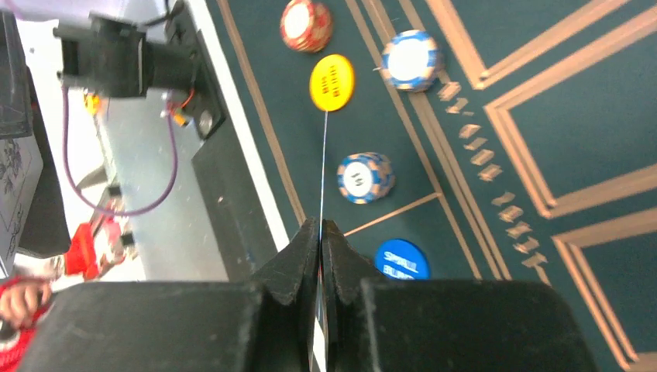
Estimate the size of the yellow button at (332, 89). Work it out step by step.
Physical span ≈ 4.8 cm
Edges: (332, 55), (332, 111)
Apparent span = 111 - 55 = 56 px
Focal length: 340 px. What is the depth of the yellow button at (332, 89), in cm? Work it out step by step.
Distance = focal length × physical span / apparent span = 340 × 4.8 / 56 = 29.1 cm
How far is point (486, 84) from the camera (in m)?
0.22
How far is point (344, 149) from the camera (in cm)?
30.6
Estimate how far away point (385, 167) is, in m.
0.27
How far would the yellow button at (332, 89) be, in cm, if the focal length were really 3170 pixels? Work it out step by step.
Distance = focal length × physical span / apparent span = 3170 × 4.8 / 56 = 271.7 cm
